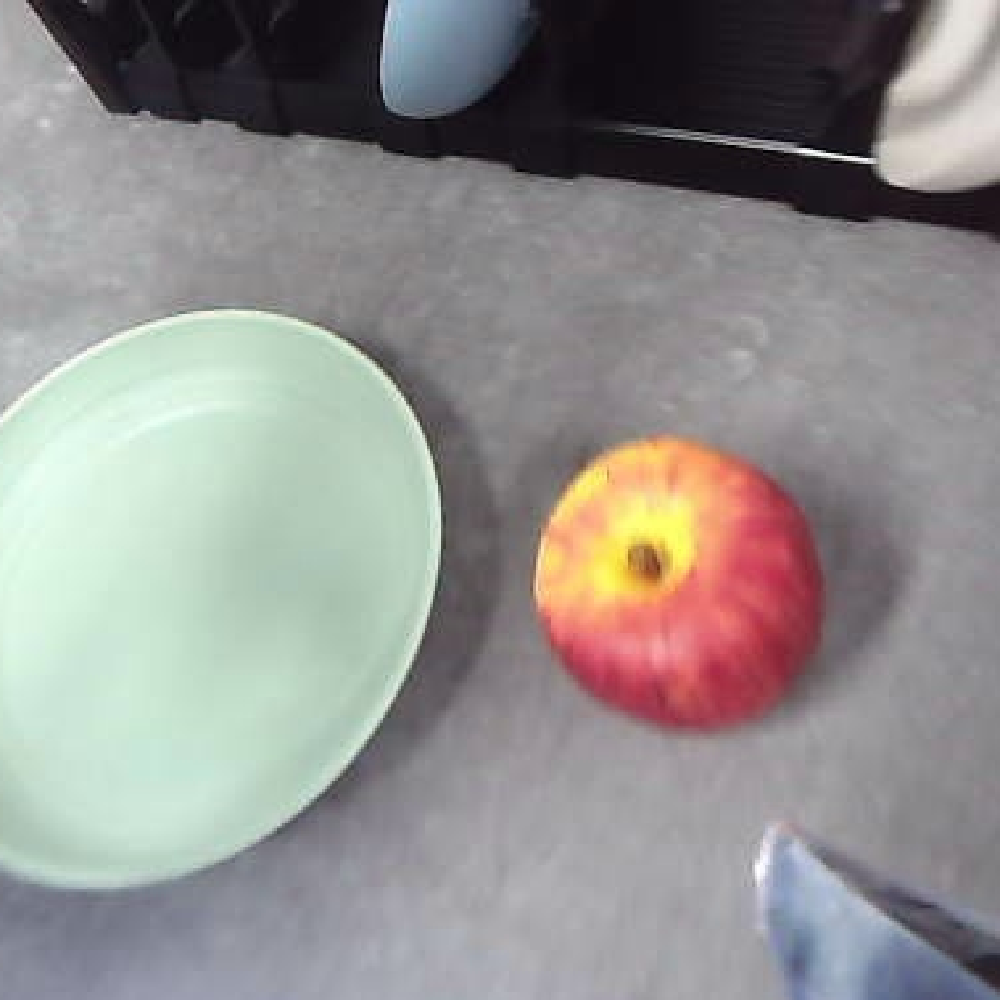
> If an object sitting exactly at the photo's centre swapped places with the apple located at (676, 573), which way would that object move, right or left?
right
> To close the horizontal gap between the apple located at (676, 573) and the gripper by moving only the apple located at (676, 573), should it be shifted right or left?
left
